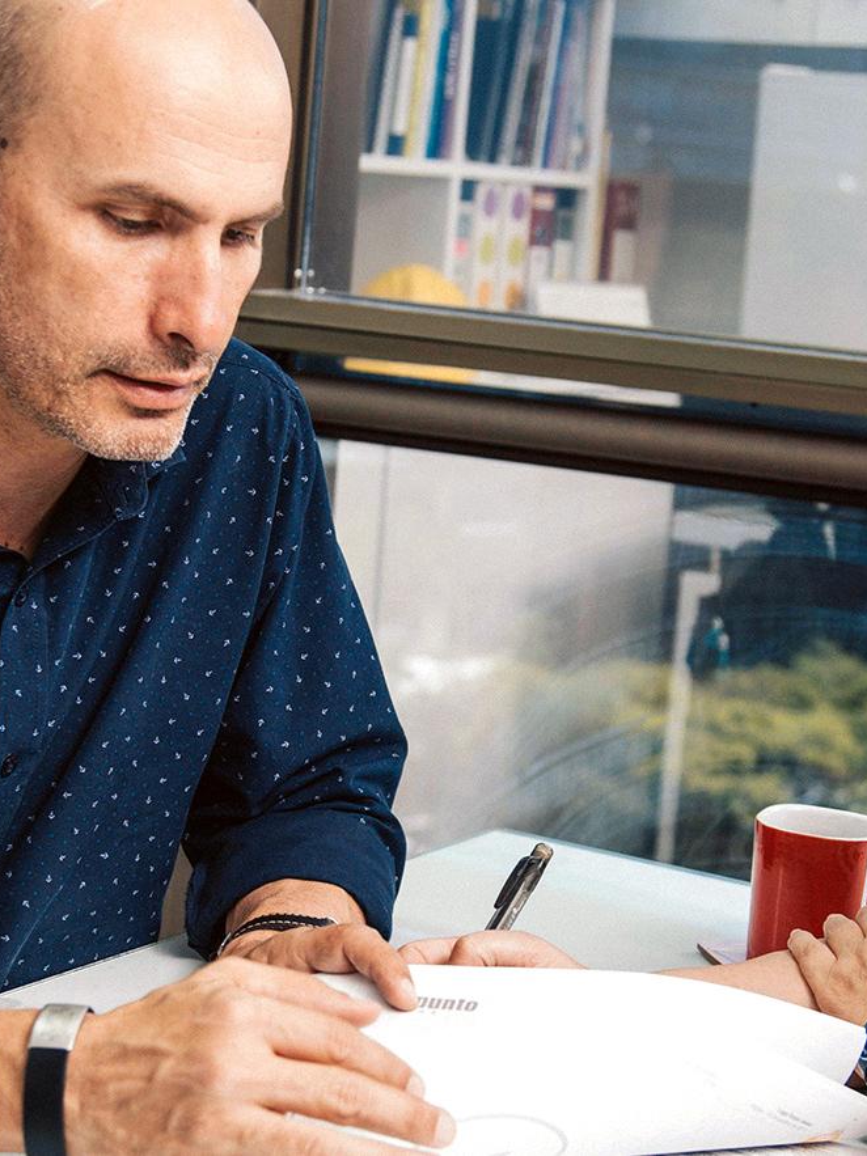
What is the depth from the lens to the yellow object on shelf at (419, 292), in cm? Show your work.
Edges: (349, 371), (475, 371)
True span across the line of sight ≈ 18.5 cm
Span in pixels = 475 - 349 = 126 px
Focal length ≈ 2030 px
Distance from the camera = focal length · true span / span in pixels = 2030 · 18.5 / 126 = 298.1 cm
